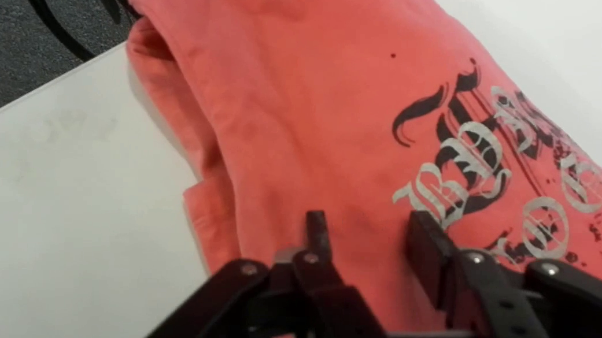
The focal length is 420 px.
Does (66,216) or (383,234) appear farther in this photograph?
(66,216)

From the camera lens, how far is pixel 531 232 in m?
0.179

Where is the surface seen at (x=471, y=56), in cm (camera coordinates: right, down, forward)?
(7.7, -5.1, 19.6)

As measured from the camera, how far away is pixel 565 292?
111mm

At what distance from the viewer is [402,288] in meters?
0.167

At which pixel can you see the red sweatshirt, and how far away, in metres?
(314, 101), 0.190 metres

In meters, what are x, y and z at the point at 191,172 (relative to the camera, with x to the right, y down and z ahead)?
(-0.058, 0.002, 0.222)

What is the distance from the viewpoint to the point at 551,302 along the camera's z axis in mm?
115

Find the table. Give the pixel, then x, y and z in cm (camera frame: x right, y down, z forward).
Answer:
[61,222], at (-12.2, 2.7, 21.1)

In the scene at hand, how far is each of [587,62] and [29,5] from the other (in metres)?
1.025

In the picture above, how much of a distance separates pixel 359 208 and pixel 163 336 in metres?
0.100

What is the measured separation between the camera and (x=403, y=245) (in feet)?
0.559

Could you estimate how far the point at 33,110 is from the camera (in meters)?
0.214

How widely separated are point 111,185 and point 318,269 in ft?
0.469

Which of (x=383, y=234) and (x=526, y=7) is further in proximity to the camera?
(x=526, y=7)

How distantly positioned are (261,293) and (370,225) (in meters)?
0.070

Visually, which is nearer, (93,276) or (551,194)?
(551,194)

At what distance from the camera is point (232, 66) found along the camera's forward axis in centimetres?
18.7

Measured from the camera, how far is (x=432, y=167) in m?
0.178
